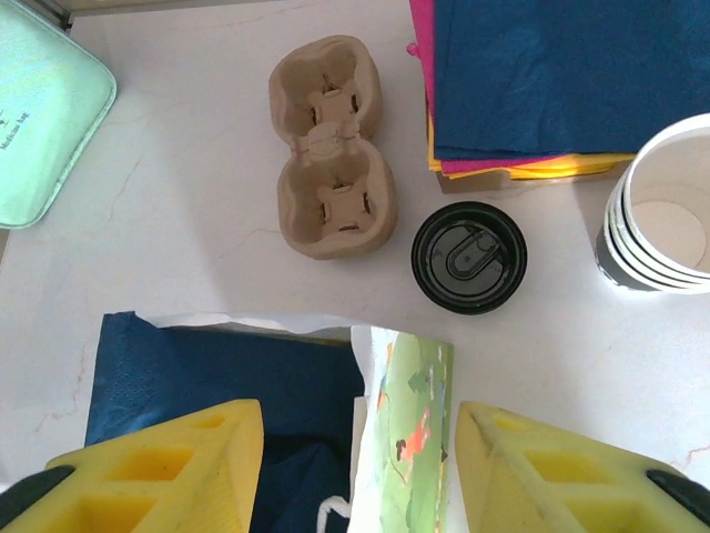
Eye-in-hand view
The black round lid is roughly 3.5in across.
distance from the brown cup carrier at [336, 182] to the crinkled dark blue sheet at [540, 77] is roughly 7.8in
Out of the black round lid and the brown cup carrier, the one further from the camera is the brown cup carrier.
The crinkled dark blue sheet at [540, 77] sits 13.8in from the camera.
